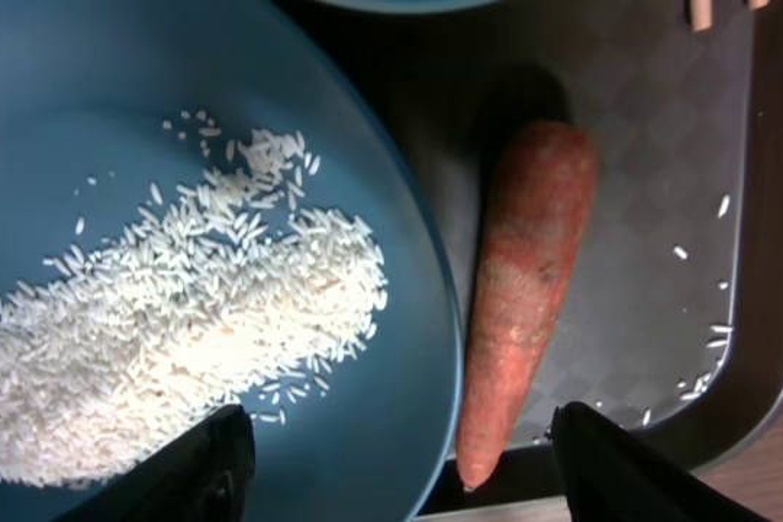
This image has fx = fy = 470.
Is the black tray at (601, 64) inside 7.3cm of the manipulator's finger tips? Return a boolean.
false
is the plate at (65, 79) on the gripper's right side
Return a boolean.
false
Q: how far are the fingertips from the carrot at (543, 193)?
6.4cm away.
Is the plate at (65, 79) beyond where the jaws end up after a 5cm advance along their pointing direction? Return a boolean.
true
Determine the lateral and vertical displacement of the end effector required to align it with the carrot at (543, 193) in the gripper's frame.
It's 3.5cm to the right and 3.7cm up.
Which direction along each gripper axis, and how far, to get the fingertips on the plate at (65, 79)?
Shift 8.7cm to the left, 6.2cm up and 6.1cm forward.
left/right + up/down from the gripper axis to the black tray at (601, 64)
It's 5.4cm to the right and 6.5cm up.
